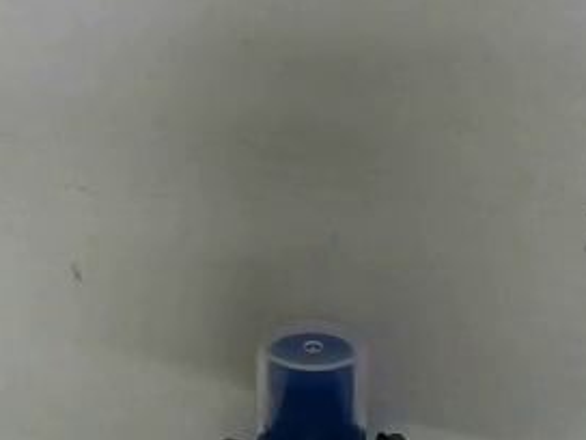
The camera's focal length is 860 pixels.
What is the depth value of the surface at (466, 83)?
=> Around 13.4 cm
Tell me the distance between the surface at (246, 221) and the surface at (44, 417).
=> Around 6.9 cm
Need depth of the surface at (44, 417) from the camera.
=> Around 18.3 cm
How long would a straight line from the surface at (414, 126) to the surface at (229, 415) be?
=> Around 6.8 cm
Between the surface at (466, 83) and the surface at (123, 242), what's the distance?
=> Around 7.0 cm
